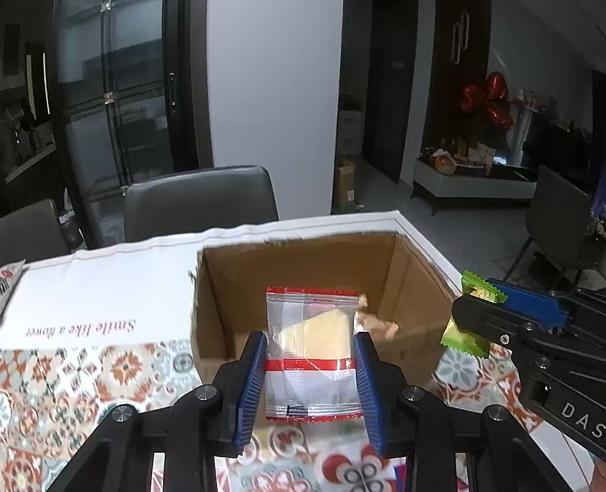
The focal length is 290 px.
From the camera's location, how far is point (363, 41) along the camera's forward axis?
277.7cm

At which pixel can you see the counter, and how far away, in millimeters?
(124, 267), 510 millimeters

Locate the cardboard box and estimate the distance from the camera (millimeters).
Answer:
(312,276), 346 millimeters

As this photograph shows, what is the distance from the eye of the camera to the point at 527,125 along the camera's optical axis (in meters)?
2.273

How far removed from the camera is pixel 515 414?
26.0cm

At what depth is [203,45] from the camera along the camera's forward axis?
95.7cm

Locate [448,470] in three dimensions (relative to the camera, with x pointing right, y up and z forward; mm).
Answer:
(34, -51, 45)

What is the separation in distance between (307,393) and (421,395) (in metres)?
0.054

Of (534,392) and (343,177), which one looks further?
(343,177)

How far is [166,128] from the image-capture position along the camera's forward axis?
1.215 m

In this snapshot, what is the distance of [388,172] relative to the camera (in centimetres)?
298.7

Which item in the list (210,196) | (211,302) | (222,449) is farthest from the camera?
(210,196)

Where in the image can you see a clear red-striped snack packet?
(310, 350)

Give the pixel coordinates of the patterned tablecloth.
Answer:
(55, 389)

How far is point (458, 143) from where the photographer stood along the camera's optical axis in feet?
7.444

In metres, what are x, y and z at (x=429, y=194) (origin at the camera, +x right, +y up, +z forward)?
(1.120, 0.478, 2.368)

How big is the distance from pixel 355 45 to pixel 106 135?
9.754ft

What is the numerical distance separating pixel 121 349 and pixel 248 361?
37.0 centimetres

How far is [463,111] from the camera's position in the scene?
6.787ft

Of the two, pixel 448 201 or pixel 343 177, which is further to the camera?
pixel 448 201

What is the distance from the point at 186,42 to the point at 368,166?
2.630m
